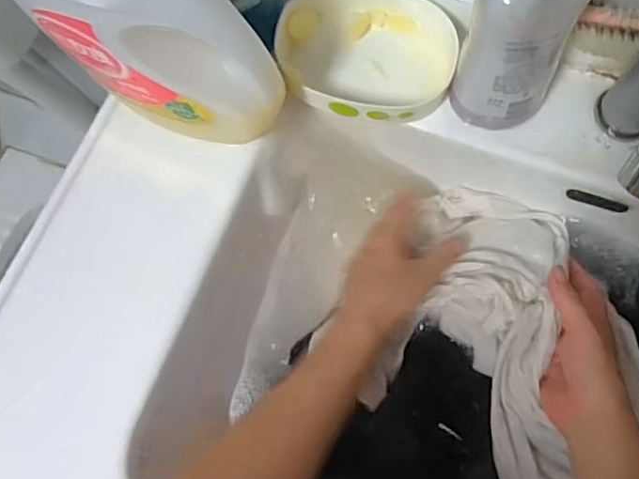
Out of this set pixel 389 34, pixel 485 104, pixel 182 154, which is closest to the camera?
pixel 485 104

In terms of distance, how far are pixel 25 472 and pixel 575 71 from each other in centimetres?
51.9

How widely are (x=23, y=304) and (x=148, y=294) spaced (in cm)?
9.5

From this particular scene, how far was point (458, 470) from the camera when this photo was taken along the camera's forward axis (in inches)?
18.77

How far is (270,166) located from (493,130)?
0.181m

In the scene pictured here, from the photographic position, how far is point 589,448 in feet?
1.201

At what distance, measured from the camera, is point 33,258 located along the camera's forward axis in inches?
18.09

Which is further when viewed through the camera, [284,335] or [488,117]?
[284,335]

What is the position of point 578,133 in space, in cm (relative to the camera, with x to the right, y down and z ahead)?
(21.4, -8.7, 43.5)

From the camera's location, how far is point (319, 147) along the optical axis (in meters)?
0.504

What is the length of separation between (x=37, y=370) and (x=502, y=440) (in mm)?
349

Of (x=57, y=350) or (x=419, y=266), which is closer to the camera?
(x=419, y=266)

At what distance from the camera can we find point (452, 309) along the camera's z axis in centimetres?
47.3

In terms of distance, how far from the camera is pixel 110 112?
18.53 inches

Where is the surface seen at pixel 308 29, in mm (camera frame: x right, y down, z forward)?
(-6, -175, 466)

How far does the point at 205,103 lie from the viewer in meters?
0.392

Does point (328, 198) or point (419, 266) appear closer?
point (419, 266)

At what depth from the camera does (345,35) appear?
0.463 meters

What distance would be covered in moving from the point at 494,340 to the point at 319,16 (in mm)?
304

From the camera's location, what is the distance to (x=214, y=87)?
0.378 m

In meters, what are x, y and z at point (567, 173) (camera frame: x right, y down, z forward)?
(0.201, -0.054, 0.430)

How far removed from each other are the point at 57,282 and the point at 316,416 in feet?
0.771

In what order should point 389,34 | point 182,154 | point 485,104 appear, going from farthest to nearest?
point 182,154 → point 389,34 → point 485,104
